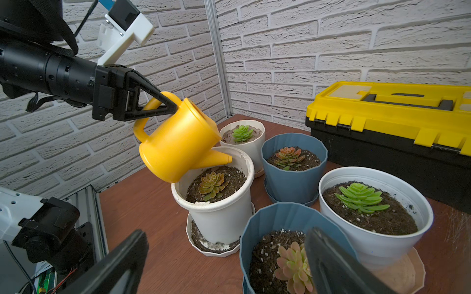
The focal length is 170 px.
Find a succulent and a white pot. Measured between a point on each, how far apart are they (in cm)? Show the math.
Succulent: pixel (359, 196), depth ~ 26.2 cm
White pot: pixel (380, 249), depth ~ 21.2 cm
Offset across the image ~ 5.0 cm
Depth offset = 26.2 - 21.2 = 5.0 cm
Straight-line distance = sqrt(offset across the image**2 + depth offset**2) = sqrt(5.0**2 + 5.0**2) = 7.1 cm
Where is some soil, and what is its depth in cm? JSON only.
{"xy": [391, 221], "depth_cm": 24.1}
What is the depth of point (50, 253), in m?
0.320
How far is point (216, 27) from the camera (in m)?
0.807
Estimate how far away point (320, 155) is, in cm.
37.4
